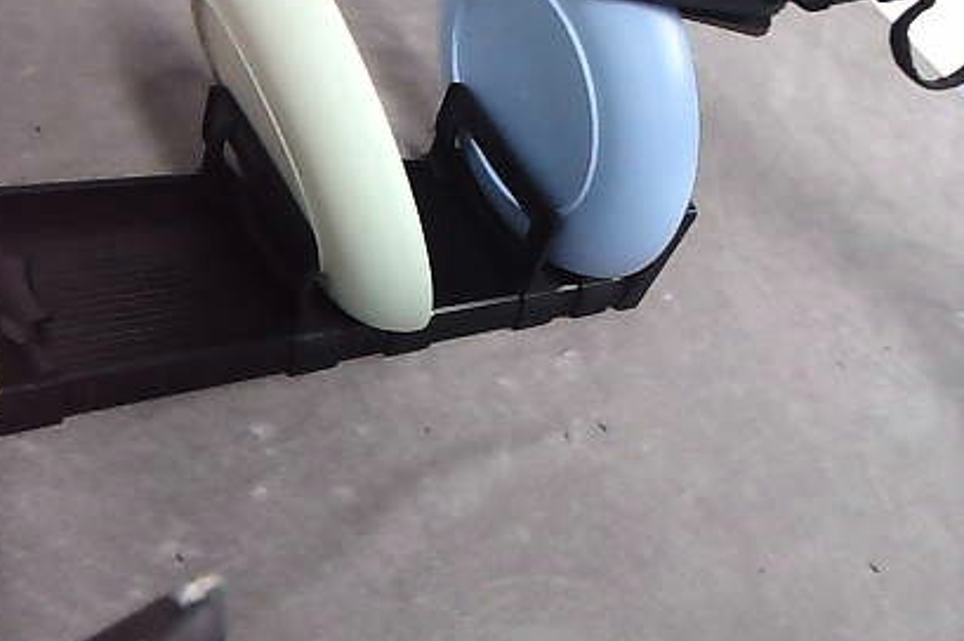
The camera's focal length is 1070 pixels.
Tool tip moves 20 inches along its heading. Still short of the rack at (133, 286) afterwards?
No.

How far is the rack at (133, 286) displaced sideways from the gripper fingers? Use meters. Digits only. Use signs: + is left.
0.220

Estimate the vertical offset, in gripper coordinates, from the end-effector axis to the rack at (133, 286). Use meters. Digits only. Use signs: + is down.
0.071

